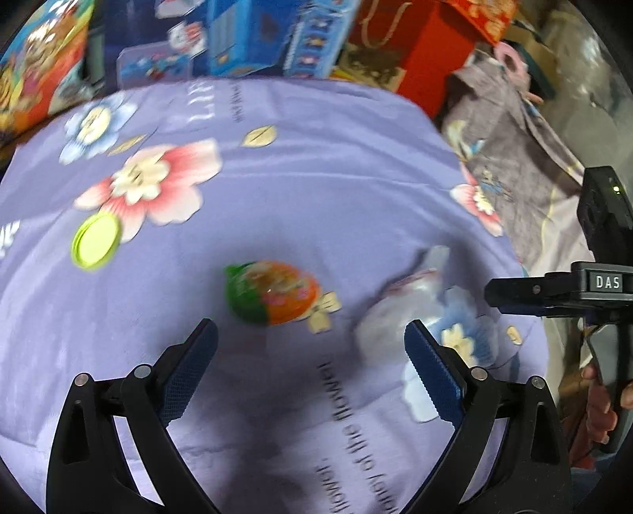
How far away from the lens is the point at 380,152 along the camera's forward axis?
353 mm

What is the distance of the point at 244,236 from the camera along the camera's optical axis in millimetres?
205

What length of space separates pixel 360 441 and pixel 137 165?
0.313 m

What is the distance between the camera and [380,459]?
130 mm

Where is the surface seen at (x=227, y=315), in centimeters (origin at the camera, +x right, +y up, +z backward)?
(-5.9, -4.2, -16.5)

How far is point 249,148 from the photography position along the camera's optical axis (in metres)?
0.245

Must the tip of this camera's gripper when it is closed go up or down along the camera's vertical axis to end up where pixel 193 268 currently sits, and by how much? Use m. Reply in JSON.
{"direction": "up", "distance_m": 0.026}

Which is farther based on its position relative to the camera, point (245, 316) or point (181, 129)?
point (181, 129)

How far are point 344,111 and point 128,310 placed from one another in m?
0.427

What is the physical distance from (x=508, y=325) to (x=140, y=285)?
42.0 cm

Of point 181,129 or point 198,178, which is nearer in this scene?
point 198,178

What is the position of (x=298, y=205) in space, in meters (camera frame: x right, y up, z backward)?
(-0.011, 0.052, -0.243)

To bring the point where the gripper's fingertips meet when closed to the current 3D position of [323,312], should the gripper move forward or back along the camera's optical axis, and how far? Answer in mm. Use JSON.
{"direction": "forward", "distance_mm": 57}

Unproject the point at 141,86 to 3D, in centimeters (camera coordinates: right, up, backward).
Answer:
(-27.5, 28.0, -25.2)

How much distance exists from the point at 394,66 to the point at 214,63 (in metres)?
0.464

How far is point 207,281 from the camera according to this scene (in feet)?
0.569

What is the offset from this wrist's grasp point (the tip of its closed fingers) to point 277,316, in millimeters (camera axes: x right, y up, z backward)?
(-22, -8, -37)

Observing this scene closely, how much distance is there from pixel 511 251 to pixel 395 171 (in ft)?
0.875

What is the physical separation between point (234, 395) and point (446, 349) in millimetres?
129

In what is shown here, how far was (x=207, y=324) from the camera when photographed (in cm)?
10.0

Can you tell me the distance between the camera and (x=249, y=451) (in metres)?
0.117

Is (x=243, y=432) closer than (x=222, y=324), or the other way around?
(x=243, y=432)

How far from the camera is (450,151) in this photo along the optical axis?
40.4 cm

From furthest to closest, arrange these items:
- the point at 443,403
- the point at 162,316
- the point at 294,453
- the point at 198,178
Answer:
the point at 198,178, the point at 162,316, the point at 294,453, the point at 443,403

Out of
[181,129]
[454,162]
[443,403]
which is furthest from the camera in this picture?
[454,162]

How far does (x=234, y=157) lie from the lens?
24.2cm

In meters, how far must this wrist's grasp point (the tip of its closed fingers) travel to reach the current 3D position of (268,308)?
0.041
